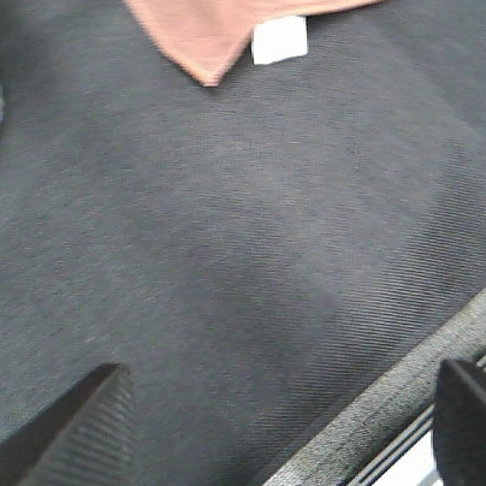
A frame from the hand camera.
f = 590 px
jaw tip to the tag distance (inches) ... 12
